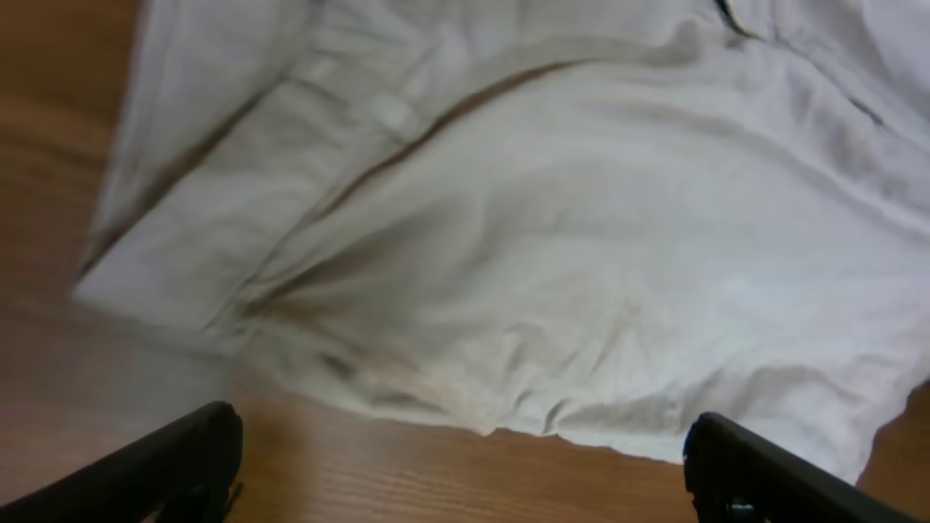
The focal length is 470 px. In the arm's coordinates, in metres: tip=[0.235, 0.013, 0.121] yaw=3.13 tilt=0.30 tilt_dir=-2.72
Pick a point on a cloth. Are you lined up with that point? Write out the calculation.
Cloth: pixel (602, 259)
Spot straight below the gripper: (387, 244)
Gap right in the picture: about 0.112 m
Gap up in the picture: about -0.016 m
Picture right, in the arm's axes = (cos(yaw), sin(yaw)) = (cos(3.13), sin(3.13)) = (-1.000, 0.012)
Picture up, in the arm's axes = (-sin(yaw), cos(yaw)) = (-0.012, -1.000)
Move = gap right * picture right + gap up * picture up = 0.112 * (-1.000, 0.012) + (-0.016) * (-0.012, -1.000) = (-0.112, 0.017) m
New position = tip + move = (0.235, 0.013) + (-0.112, 0.017) = (0.123, 0.030) m
Distance to move = sqrt((-0.112)^2 + 0.017^2) = 0.113 m
Lined up (within 0.02 m)? 0.113 >= 0.02, so no
